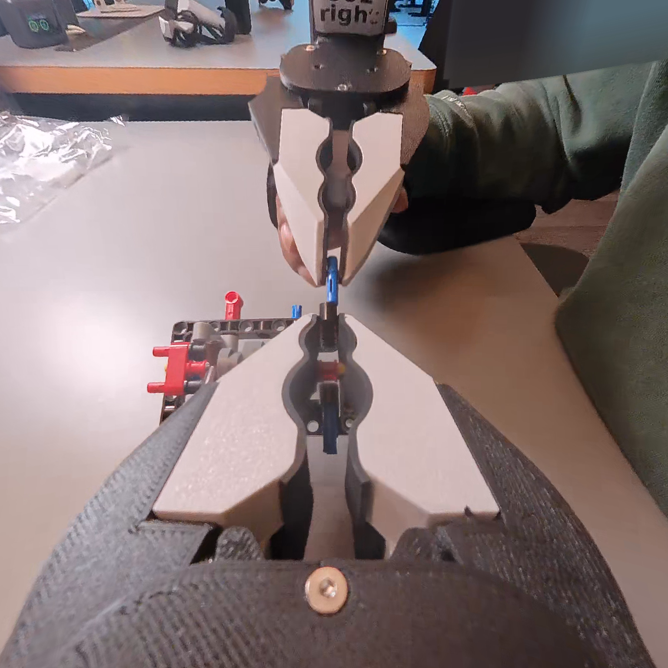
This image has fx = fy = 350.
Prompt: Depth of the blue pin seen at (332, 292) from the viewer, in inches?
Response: 5.8

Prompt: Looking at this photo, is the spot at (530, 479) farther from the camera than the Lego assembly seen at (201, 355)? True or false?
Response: false

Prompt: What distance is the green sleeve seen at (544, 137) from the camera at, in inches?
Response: 12.1

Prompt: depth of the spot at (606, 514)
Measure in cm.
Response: 17.7

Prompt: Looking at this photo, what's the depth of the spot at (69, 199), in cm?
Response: 38.6

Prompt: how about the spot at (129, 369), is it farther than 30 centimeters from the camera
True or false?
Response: false

